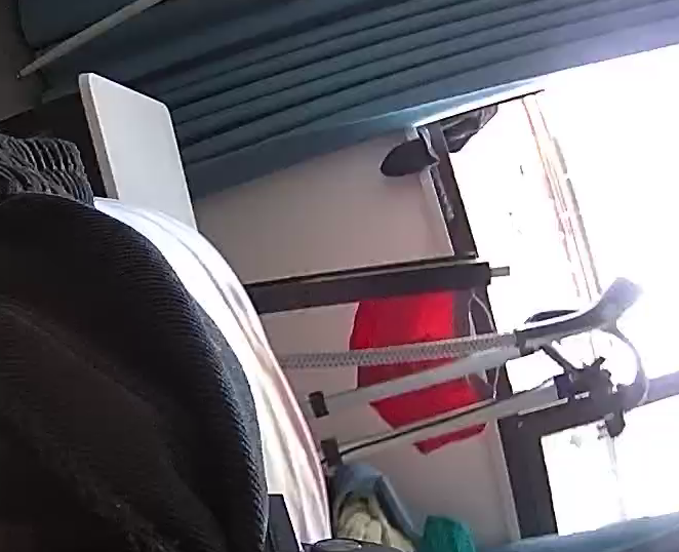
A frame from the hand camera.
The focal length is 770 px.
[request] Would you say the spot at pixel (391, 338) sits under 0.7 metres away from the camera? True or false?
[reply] false
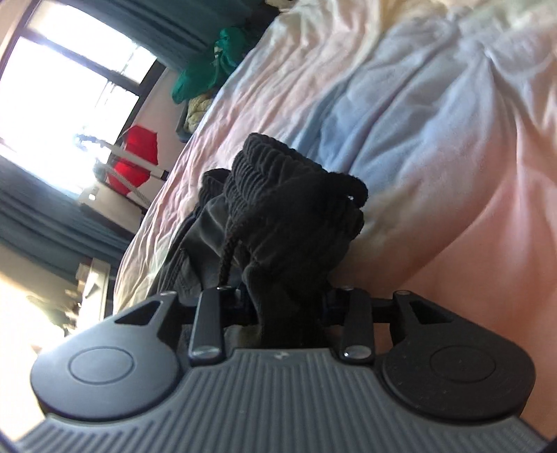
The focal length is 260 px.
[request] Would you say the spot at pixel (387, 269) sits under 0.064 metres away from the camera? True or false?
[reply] false
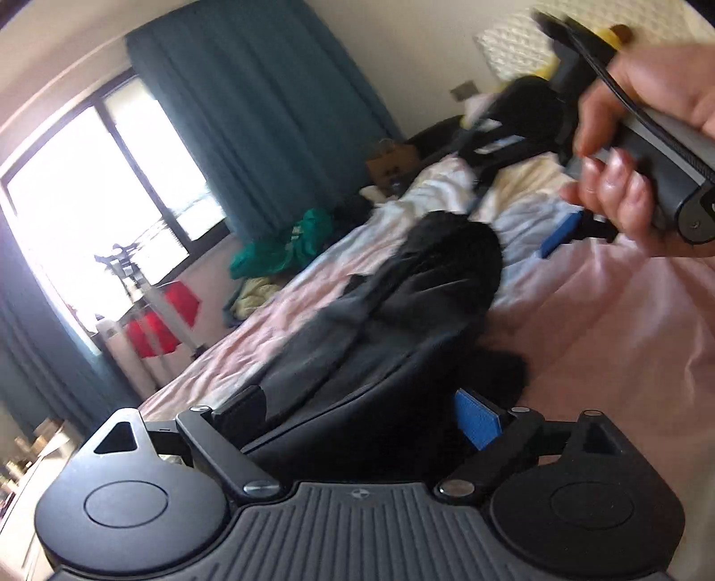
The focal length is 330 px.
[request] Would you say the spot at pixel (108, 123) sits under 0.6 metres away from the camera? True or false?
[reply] false
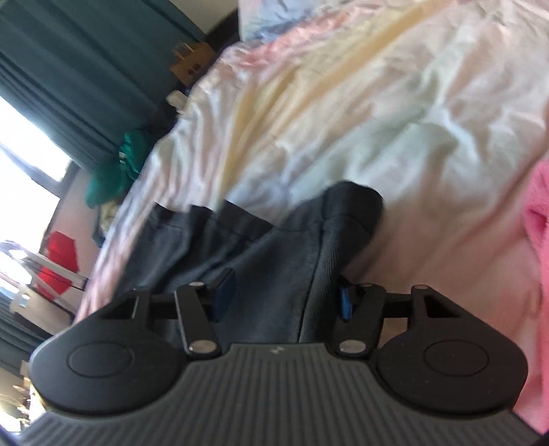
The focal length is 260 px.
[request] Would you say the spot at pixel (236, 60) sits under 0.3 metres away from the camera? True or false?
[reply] false
